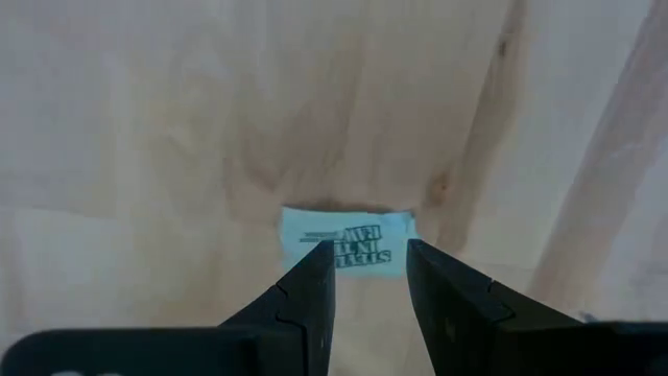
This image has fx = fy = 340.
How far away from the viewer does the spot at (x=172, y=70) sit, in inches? ~5.0 inches
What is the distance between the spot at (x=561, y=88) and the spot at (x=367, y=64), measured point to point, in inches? ~3.0 inches
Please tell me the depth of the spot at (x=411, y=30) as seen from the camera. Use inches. ~4.8 inches
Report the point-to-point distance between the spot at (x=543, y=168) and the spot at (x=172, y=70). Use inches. ~6.0 inches
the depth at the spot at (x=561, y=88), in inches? ~5.1 inches
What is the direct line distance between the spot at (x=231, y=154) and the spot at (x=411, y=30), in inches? ~3.3 inches
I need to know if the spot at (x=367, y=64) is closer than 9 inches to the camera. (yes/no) yes
